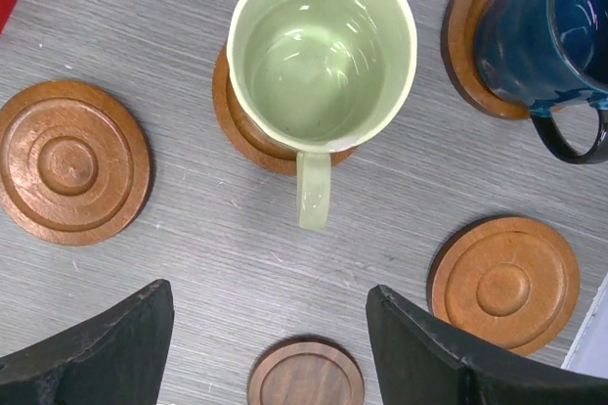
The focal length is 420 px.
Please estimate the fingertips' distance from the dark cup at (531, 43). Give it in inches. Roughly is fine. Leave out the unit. 7
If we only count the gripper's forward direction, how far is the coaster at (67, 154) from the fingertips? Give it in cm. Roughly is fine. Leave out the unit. 14
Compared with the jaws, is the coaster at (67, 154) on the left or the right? left
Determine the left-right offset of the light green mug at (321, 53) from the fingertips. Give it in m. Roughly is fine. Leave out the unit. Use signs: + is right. +0.03
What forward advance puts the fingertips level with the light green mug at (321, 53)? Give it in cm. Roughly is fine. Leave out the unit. 18
